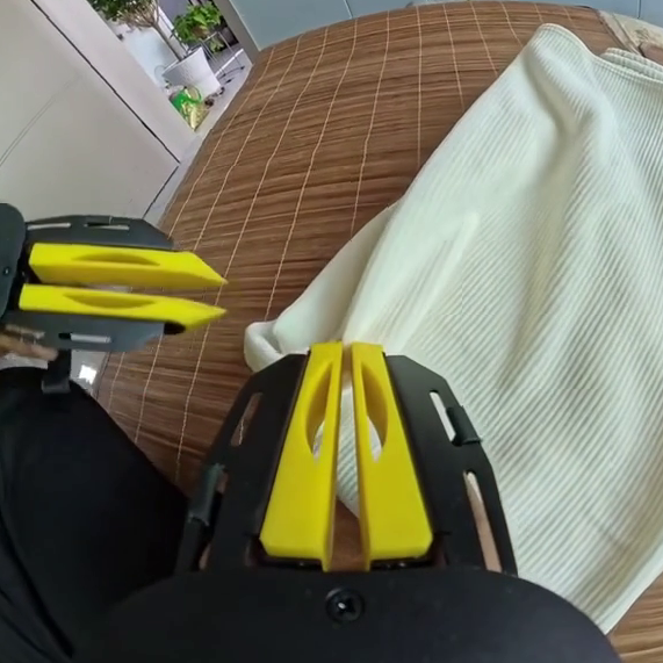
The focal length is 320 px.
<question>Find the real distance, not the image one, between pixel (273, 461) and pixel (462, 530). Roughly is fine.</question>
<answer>2 in</answer>
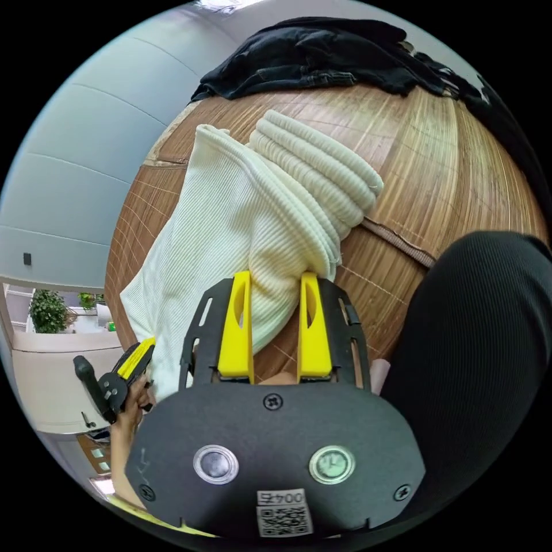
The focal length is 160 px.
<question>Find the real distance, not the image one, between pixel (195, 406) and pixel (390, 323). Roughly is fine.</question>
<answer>7 in</answer>
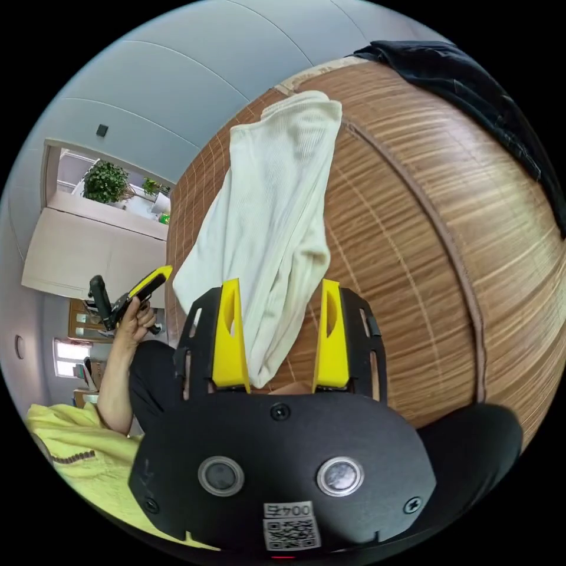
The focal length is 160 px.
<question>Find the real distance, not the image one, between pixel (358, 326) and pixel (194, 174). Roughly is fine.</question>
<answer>28 in</answer>
